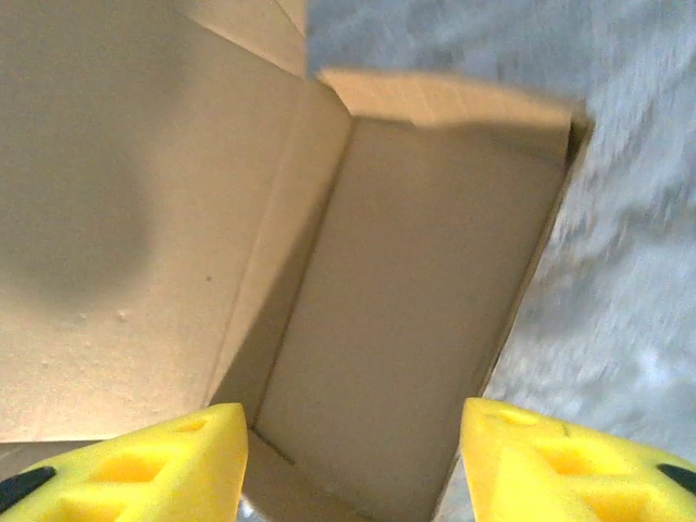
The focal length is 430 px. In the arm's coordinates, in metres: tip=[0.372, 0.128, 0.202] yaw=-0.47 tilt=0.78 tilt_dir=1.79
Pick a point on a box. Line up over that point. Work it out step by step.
Box: at (272, 239)
Where the gripper would land: (522, 352)
Error right in the picture ≈ -0.160 m
Error up in the picture ≈ 0.080 m
Picture right, in the arm's axes = (cos(yaw), sin(yaw)) = (cos(-0.47), sin(-0.47)) = (0.892, -0.453)
Picture up, in the arm's axes = (-sin(yaw), cos(yaw)) = (0.453, 0.892)
Move = error right × picture right + error up × picture up = -0.160 × (0.892, -0.453) + 0.080 × (0.453, 0.892) = (-0.106, 0.144) m
Goal = tip + move = (0.372, 0.128) + (-0.106, 0.144) = (0.266, 0.272) m
Length of the move = √((-0.106)² + 0.144²) = 0.179 m
Lined up before the move (within 0.02 m)? 0.179 ≥ 0.02, so no
